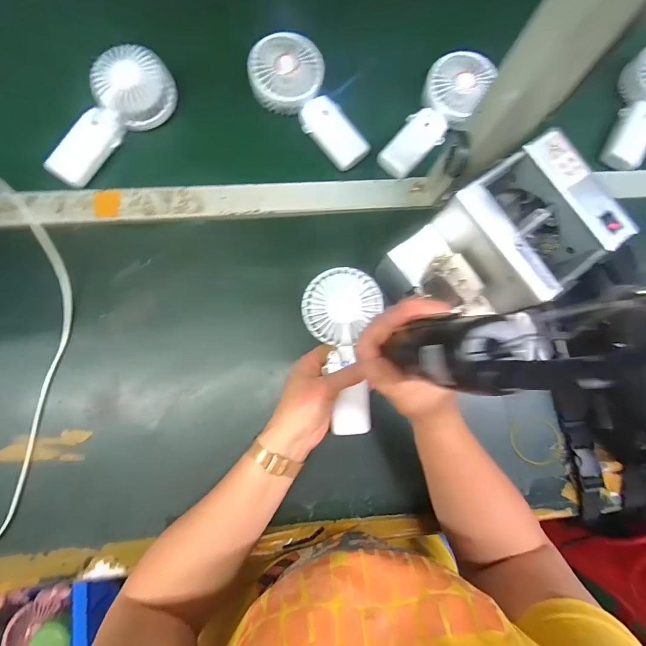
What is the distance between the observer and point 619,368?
0.392 metres

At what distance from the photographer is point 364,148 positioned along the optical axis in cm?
45.7

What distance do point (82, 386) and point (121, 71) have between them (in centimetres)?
37.2

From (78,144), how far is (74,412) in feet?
1.028

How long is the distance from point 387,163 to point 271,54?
0.193 metres

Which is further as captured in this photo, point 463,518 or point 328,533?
point 328,533

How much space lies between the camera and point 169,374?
1.362ft

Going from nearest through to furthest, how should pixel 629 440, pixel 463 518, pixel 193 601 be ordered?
pixel 193 601 < pixel 463 518 < pixel 629 440

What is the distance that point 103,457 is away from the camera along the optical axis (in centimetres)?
39.7

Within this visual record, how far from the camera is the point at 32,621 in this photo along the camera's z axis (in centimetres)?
59.6

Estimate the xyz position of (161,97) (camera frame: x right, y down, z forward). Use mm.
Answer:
(-202, -281, 440)

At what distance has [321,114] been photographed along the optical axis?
0.443 m

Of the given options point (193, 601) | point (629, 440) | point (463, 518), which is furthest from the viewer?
point (629, 440)

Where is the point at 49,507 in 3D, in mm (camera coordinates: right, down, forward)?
(-299, 202, 386)

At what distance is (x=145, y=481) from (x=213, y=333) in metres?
0.180

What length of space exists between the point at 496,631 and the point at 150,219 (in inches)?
19.17

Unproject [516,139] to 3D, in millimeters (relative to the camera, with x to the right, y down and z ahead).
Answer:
(180, -171, 330)

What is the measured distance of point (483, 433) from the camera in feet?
1.488

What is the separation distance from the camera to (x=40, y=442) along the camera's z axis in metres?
0.393

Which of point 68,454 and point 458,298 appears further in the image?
point 68,454

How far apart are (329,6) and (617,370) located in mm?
815

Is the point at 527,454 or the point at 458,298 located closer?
the point at 458,298

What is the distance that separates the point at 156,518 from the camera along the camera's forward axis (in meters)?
0.388
